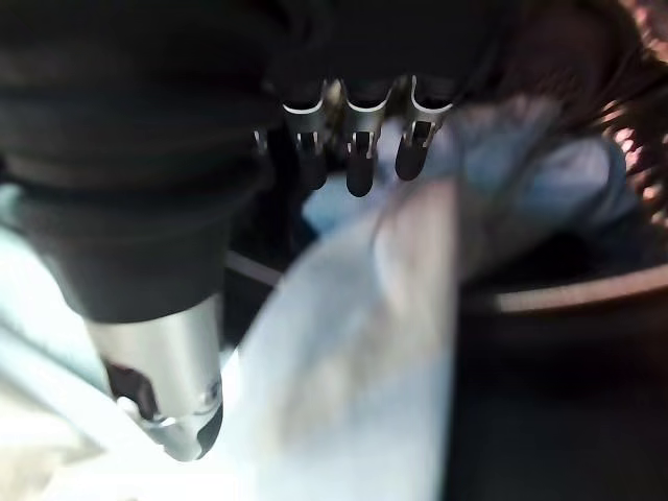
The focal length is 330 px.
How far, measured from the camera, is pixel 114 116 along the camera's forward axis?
4.5 centimetres

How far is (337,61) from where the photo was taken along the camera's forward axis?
0.205 ft

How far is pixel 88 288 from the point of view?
0.201 ft

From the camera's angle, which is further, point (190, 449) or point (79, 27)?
point (190, 449)

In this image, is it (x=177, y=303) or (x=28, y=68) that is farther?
(x=177, y=303)

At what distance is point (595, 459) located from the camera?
0.13m

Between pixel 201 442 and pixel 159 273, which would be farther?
pixel 201 442

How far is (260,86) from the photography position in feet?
0.17

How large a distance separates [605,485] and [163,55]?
0.19 meters

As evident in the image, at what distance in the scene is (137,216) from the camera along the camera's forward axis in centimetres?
5.4

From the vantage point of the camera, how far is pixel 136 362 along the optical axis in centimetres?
7.4

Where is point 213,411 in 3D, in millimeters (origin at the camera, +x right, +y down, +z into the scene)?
(-29, 40, 91)

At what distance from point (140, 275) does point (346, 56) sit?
0.184ft

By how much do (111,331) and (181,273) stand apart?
2.0 cm

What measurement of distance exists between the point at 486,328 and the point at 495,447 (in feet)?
0.16

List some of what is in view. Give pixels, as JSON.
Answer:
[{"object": "white cloth", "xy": [355, 344]}]

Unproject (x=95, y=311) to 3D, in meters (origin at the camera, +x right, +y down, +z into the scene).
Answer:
(-0.044, 0.009, 0.065)

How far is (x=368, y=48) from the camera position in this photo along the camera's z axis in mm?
61
